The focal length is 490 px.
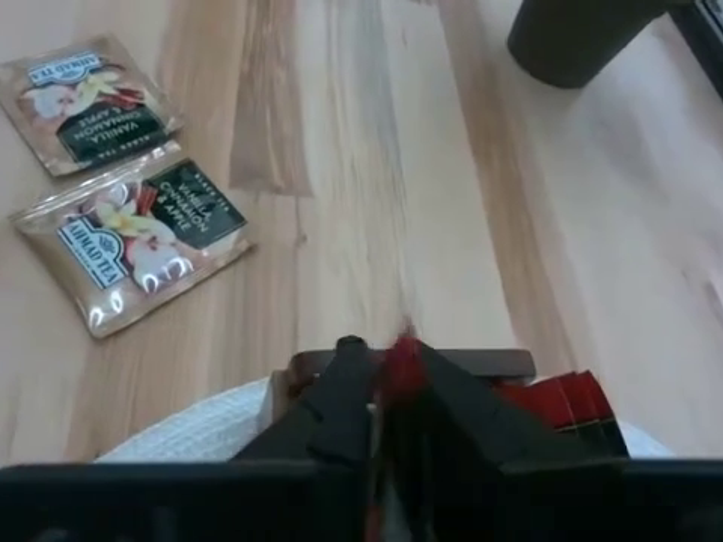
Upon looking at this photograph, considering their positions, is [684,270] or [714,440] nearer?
[714,440]

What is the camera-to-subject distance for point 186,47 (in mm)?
260

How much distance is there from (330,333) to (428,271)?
5.7 centimetres

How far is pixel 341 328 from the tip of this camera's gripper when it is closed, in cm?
9.2

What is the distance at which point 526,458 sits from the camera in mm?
59

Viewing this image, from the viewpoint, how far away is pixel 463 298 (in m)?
0.22

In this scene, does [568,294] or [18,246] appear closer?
[18,246]

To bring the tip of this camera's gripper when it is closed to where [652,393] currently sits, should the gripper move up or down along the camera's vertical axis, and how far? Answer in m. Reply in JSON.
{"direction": "down", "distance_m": 0.036}

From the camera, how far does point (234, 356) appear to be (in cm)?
18.3

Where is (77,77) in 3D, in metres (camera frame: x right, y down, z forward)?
(-0.138, -0.094, 0.230)

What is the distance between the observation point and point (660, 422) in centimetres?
21.7

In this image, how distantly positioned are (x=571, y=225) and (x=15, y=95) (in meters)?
0.28

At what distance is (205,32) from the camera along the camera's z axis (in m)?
0.27

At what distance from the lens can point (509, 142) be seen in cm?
28.9

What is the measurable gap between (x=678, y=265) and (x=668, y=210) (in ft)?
0.13

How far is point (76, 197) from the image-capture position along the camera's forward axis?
19.8cm

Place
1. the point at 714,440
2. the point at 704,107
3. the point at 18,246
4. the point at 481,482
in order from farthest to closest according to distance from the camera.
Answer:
the point at 704,107
the point at 714,440
the point at 18,246
the point at 481,482

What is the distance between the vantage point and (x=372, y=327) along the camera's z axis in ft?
0.67

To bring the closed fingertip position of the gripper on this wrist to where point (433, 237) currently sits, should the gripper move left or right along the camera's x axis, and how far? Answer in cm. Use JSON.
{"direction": "right", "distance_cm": 2.8}

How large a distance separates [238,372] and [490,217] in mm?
149

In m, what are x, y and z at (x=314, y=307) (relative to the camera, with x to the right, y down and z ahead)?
(-0.020, 0.015, 0.202)

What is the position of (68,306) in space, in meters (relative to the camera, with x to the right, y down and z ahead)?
(-0.109, 0.013, 0.176)

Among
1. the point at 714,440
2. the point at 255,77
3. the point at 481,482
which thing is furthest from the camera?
the point at 255,77

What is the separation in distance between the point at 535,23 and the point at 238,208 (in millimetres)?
229

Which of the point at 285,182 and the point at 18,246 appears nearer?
the point at 18,246

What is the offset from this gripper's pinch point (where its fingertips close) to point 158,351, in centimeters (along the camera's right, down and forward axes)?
(-8.0, 1.1, 6.7)

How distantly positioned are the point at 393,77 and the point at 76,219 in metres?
0.19
